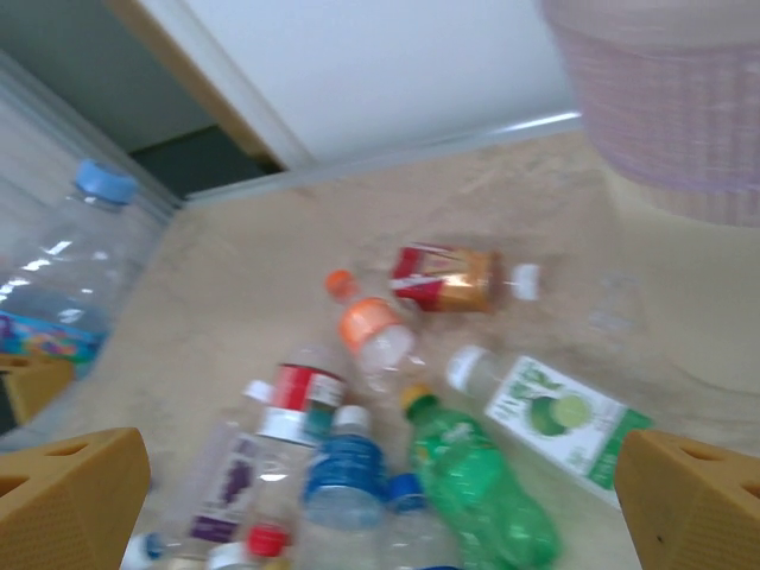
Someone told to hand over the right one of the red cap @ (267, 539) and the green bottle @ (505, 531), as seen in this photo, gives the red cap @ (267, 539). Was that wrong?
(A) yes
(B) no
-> A
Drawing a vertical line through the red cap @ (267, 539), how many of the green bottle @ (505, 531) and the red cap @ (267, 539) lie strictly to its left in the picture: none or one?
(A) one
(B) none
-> B
